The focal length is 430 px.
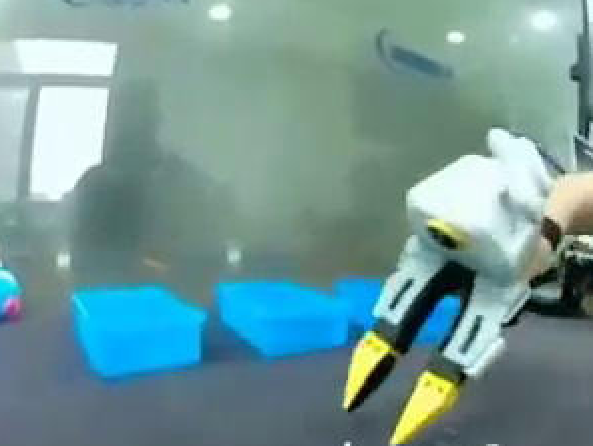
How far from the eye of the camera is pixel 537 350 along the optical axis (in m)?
0.503

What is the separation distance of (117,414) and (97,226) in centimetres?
39.8

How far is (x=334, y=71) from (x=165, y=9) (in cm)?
34.4

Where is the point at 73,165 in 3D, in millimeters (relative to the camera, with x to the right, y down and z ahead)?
(-343, -101, 591)

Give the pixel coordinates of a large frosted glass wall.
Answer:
(252, 75)

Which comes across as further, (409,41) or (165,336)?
(409,41)

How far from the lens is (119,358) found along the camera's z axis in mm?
356

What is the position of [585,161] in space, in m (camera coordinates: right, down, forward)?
(0.675, -0.178, 0.842)

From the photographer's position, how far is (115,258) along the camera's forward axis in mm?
634

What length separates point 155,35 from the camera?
2.071ft

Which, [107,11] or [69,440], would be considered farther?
[107,11]

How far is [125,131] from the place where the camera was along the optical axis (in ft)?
2.055

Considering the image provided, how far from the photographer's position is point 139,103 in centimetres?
63.3

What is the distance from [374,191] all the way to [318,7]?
0.401 m

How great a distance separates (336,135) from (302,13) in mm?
256

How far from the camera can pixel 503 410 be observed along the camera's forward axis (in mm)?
321

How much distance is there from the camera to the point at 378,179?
34.52 inches

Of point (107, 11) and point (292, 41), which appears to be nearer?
point (107, 11)
